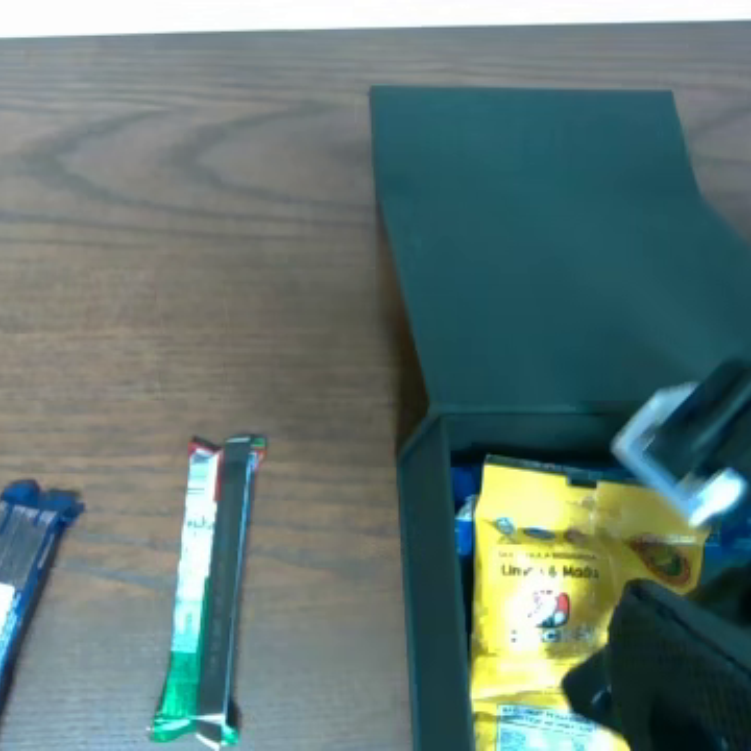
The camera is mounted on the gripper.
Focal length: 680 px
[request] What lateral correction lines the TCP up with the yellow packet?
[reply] 12.1 centimetres right.
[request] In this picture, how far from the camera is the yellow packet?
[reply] Somewhere near 29.3 centimetres.
